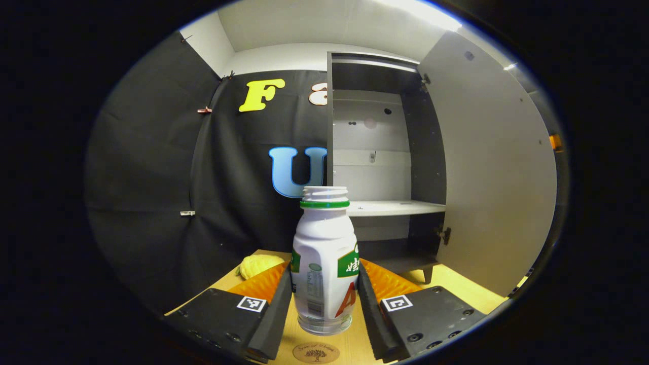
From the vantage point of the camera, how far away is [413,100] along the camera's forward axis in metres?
0.511

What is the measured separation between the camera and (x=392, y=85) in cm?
53.7

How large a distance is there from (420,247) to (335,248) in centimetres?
54.5

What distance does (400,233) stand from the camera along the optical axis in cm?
60.0

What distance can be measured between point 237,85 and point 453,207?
1.330 metres

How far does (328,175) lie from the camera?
0.364m

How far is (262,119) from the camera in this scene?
2.572ft

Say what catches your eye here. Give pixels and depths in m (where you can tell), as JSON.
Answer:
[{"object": "door", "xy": [487, 172]}, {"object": "white bottle", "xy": [324, 258], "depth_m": 0.096}, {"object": "round coaster", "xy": [316, 352]}, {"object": "cabinet", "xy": [385, 152], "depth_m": 0.620}]

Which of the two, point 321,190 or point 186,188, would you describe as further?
point 186,188

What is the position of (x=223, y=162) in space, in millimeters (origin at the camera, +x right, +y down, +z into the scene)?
(-528, -131, 746)

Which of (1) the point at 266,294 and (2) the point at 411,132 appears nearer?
(1) the point at 266,294

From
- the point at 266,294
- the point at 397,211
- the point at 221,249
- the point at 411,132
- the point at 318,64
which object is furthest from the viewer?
the point at 318,64

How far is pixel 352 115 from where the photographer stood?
63.0 cm

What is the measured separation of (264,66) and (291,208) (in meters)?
1.199

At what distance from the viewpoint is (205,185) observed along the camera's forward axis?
2.370ft

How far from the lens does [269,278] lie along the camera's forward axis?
100 mm

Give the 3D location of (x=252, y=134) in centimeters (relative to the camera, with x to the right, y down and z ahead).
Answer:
(-37.7, -30.4, 77.2)

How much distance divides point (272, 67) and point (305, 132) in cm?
75.0
